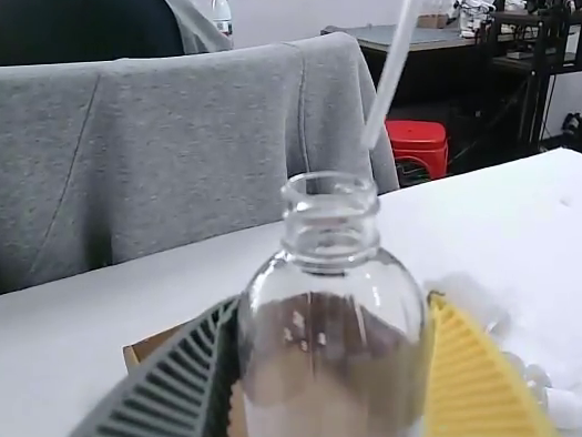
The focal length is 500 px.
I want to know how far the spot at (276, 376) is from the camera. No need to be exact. 11 cm.
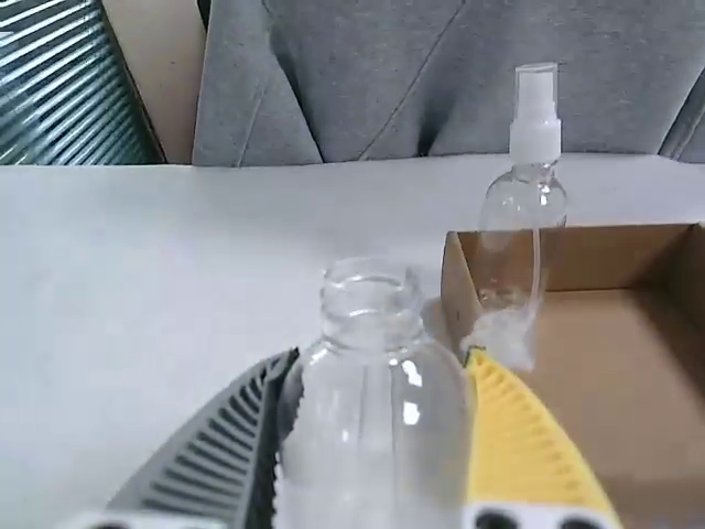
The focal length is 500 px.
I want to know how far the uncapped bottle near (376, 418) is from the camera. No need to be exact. 10 cm.
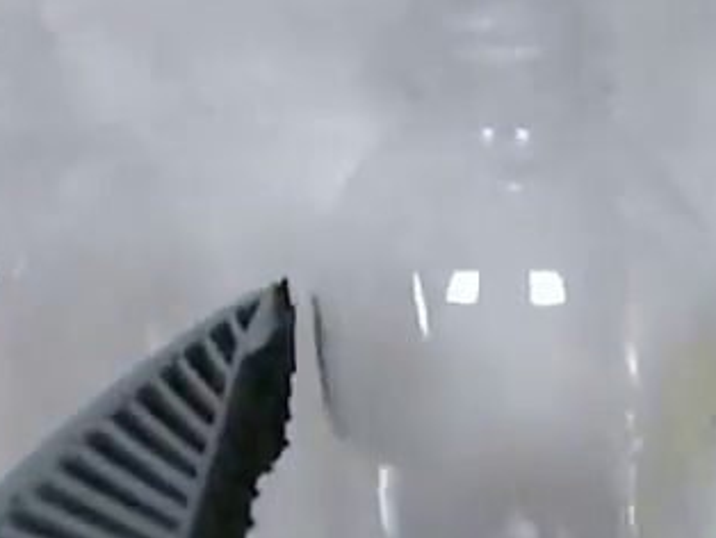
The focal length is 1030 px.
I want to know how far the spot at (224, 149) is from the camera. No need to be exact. 14 cm.
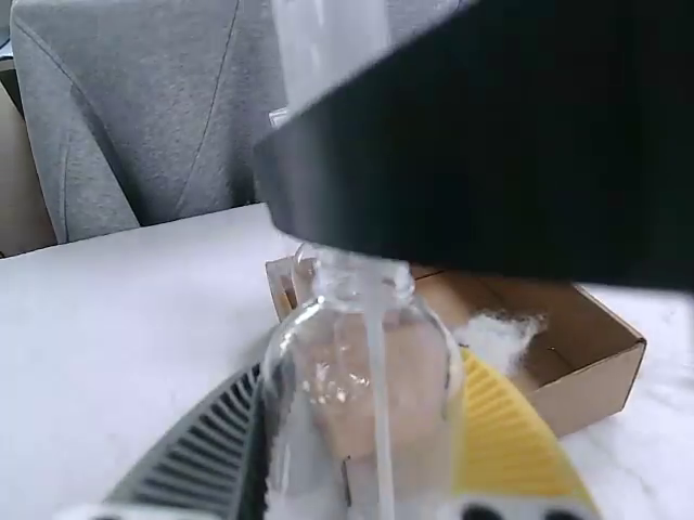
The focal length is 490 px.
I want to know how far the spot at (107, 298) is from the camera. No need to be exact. 39 cm.
